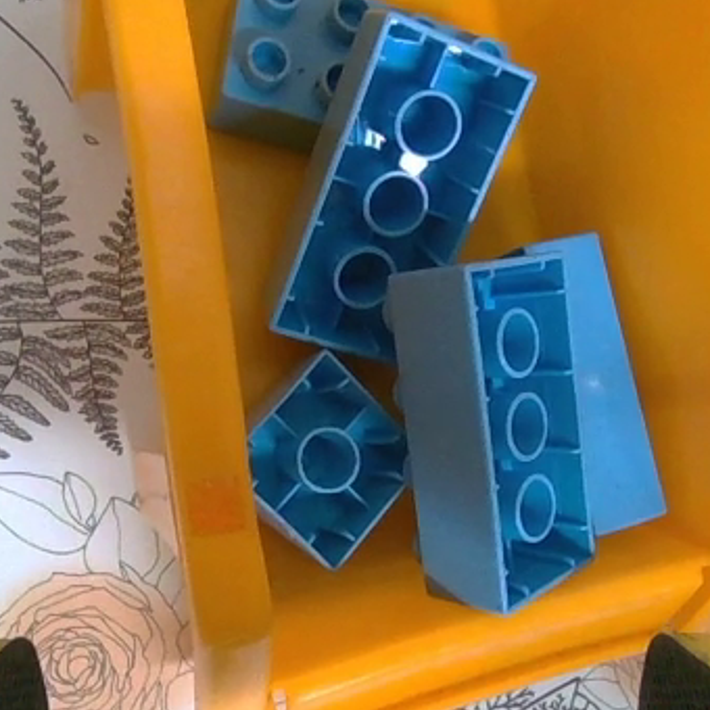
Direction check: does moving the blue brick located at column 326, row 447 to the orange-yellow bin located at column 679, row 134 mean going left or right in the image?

Right

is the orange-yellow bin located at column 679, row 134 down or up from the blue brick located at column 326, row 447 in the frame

Up

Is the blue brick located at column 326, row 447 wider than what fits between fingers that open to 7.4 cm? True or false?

False

